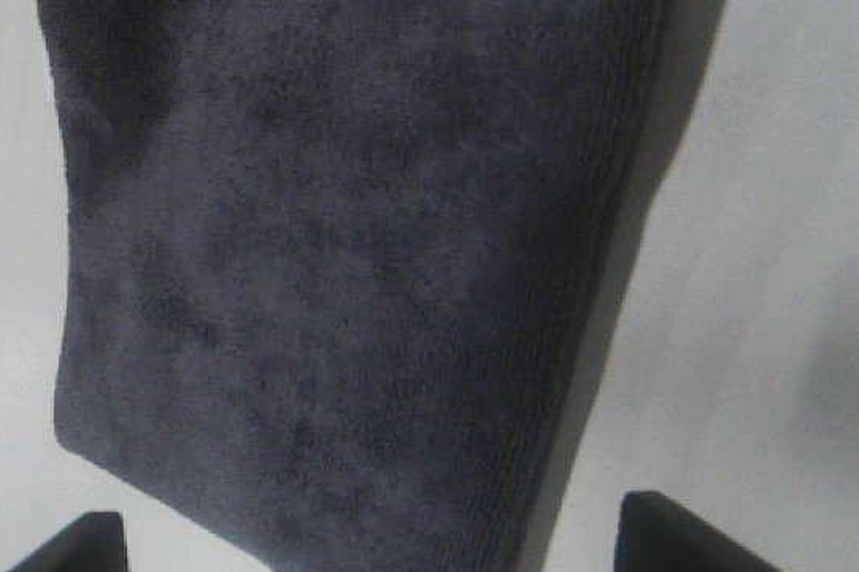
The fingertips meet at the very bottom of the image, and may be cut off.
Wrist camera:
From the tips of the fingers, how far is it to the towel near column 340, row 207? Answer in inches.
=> I estimate 3 in.
